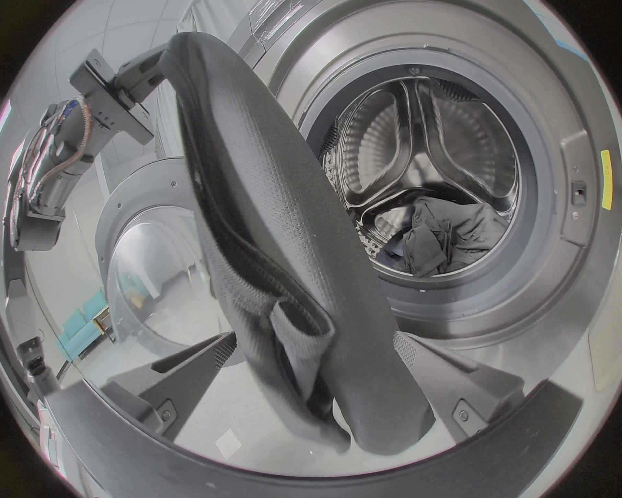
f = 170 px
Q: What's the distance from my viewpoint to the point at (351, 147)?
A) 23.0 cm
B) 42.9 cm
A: B
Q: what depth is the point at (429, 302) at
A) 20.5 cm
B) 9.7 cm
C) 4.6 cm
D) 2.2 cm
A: A
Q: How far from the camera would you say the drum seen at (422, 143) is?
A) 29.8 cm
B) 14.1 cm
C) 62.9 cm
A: A
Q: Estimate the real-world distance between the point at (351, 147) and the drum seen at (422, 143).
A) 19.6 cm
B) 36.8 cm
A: A
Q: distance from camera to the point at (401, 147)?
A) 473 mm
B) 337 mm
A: B
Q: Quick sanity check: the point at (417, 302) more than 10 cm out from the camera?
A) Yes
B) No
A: A
